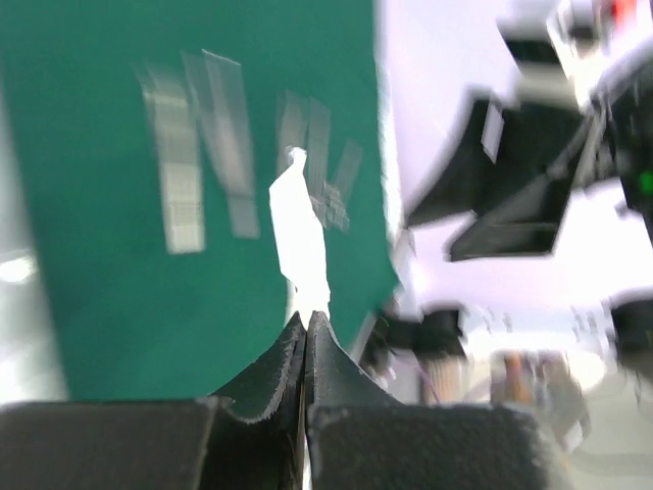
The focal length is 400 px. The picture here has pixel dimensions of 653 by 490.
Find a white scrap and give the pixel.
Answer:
[301,231]

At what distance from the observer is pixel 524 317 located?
0.58 m

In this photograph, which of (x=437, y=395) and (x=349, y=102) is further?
(x=437, y=395)

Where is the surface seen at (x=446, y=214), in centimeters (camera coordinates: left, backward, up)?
(-9.6, -33.6, 2.8)

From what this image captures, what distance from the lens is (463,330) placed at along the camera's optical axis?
0.61 meters

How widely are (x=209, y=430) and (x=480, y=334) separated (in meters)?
0.62

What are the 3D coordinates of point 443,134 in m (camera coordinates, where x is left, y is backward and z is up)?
(-0.211, -0.760, 0.219)

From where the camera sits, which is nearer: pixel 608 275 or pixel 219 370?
pixel 219 370

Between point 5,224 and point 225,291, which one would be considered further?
point 225,291

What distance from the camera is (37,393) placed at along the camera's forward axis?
185 millimetres

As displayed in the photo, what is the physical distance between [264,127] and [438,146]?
51.4 centimetres

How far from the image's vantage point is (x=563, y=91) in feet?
0.92

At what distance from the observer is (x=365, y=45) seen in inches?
22.20

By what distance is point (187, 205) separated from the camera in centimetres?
26.5

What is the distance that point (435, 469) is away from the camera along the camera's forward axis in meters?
0.03

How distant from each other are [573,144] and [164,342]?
0.973ft

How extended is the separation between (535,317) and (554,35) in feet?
1.39

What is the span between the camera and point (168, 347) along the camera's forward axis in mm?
256
